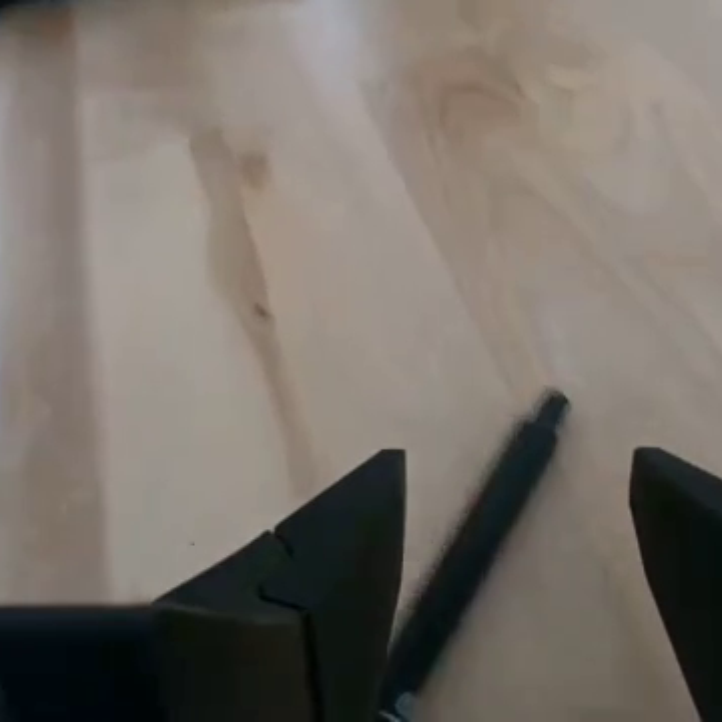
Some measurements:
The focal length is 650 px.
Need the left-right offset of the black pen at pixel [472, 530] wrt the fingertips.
0.7 cm left.

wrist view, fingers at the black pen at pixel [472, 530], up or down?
Down.

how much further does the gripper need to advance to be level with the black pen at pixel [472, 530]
1.2 cm.

